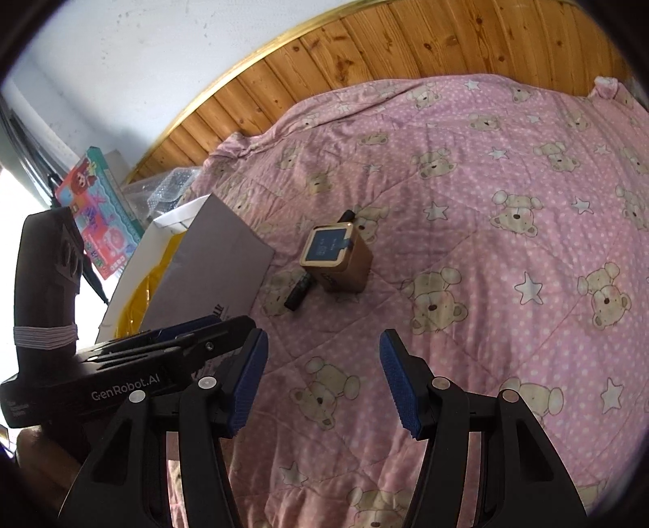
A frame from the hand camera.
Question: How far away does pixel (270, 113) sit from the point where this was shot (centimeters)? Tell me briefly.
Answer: Relative to the camera, pixel (270, 113) sits at a depth of 50.6cm.

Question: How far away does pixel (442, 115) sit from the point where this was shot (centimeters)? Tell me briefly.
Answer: Pixel (442, 115) appears at a camera distance of 30.8cm.

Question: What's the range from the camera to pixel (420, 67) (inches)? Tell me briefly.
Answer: From where the picture was taken, pixel (420, 67) is about 12.5in away.

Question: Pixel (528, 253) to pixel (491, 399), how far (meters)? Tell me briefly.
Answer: Straight-line distance, pixel (528, 253) to pixel (491, 399): 0.170m.

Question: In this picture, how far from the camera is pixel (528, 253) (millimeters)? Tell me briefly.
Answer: Pixel (528, 253) lies at roughly 164mm from the camera.

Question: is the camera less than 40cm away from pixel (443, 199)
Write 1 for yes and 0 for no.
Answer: 1

